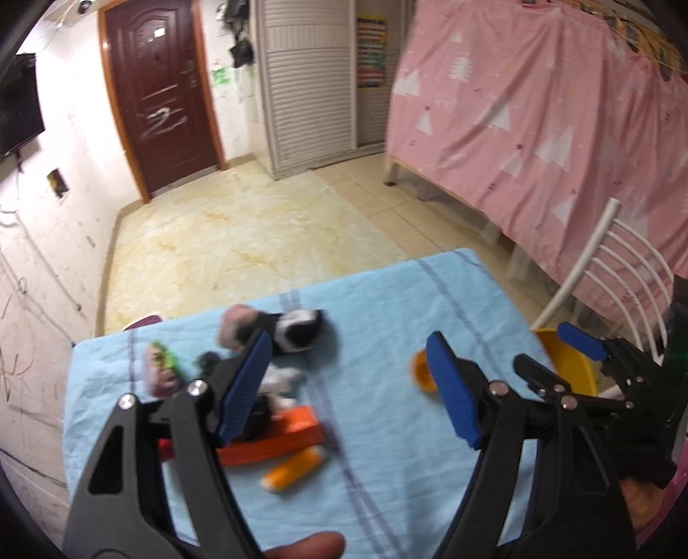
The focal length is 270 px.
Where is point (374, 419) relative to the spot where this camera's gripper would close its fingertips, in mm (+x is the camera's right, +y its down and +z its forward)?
(22, 88, 65)

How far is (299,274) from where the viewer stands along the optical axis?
51.92 inches

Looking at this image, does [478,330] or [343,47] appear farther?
[343,47]

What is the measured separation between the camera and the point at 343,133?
6.640 feet

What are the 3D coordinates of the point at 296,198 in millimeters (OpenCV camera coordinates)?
(-360, -513, 1788)

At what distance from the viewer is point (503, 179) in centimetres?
111.2

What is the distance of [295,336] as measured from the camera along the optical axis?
0.21m

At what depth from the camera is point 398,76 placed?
1328 millimetres

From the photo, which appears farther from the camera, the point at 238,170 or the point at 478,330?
the point at 238,170

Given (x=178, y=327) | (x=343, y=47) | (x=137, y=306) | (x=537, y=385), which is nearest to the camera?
(x=537, y=385)

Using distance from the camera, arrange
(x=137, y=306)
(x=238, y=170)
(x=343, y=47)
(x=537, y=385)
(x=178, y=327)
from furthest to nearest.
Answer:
(x=238, y=170) → (x=343, y=47) → (x=137, y=306) → (x=178, y=327) → (x=537, y=385)

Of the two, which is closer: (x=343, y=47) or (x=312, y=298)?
(x=312, y=298)

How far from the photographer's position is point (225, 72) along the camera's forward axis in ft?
5.17

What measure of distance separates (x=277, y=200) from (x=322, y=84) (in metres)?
0.96

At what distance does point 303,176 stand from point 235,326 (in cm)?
198.9

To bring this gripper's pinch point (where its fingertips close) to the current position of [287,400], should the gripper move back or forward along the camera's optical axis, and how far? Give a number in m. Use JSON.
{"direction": "forward", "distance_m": 0.062}

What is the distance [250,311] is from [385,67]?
243.0 centimetres

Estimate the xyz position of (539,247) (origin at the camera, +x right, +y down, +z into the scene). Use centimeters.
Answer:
(91.8, -11.7, 103.3)

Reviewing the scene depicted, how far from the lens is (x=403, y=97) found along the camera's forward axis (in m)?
1.37

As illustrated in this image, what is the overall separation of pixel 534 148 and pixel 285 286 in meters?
1.40

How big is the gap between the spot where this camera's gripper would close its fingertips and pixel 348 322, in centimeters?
13.1

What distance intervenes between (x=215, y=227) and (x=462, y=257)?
1665 mm

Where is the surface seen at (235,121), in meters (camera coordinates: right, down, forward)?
(-1.017, -1.358, 1.963)

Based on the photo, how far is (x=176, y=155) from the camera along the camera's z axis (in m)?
1.85

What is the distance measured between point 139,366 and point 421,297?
1.066ft

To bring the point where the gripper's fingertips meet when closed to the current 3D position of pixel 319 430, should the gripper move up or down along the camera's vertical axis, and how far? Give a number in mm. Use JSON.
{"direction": "down", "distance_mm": 82}

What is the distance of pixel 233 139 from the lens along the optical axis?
2.08 m
